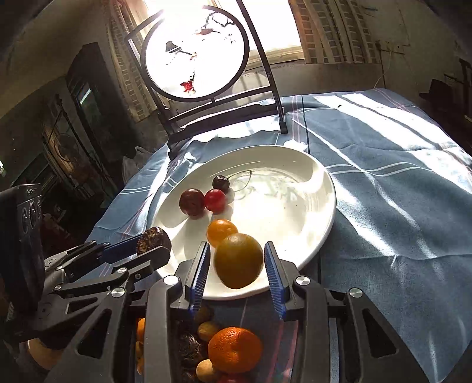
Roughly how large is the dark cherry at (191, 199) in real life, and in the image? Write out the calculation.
True size ≈ 4.1 cm
Endpoints: (191, 188), (191, 216)
Apparent size = 216 - 188 = 28 px
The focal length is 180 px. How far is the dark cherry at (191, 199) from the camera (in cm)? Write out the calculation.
Depth = focal length × true size / apparent size = 180 × 4.1 / 28 = 26.4 cm
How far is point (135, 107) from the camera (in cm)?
100.0
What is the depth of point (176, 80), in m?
0.41
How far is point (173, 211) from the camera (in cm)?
28.7
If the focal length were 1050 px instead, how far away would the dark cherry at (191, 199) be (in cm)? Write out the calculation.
Depth = focal length × true size / apparent size = 1050 × 4.1 / 28 = 153.8 cm
